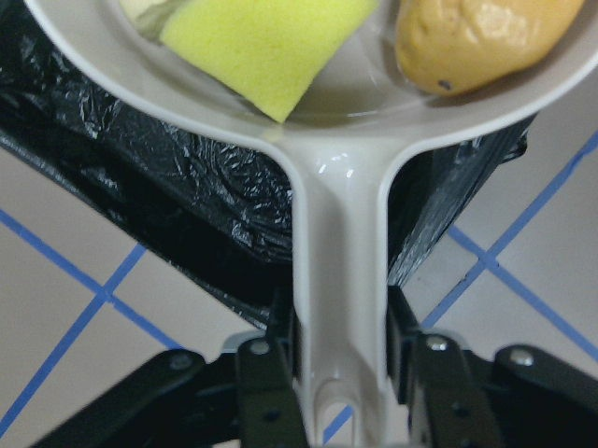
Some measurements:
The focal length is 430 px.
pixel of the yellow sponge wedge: <265, 42>
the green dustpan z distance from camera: green dustpan not visible
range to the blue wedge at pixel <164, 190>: blue wedge not found
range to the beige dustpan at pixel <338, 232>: 6 inches
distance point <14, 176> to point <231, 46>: 12 inches
